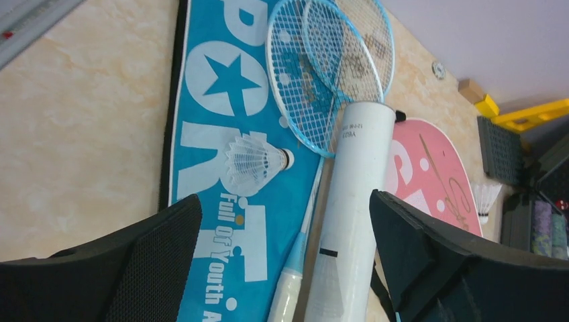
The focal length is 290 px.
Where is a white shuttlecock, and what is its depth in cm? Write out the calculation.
Pixel: (255, 162)
Endpoints: (237, 136), (270, 180)
Size in pixels = sqrt((270 - 237)^2 + (180 - 136)^2) = 55 px
Actual size: about 6.4 cm
Depth = focal length * actual size / size in pixels = 290 * 6.4 / 55 = 33.7 cm
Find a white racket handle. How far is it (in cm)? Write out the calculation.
Pixel: (285, 298)
Endpoints: (274, 294), (296, 300)
Size in pixels = sqrt((296 - 274)^2 + (300 - 294)^2) = 23 px
Actual size: about 2.6 cm
Depth = focal length * actual size / size in pixels = 290 * 2.6 / 23 = 32.8 cm
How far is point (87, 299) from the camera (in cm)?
6.3
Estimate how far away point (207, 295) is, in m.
0.288
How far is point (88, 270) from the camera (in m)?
0.063
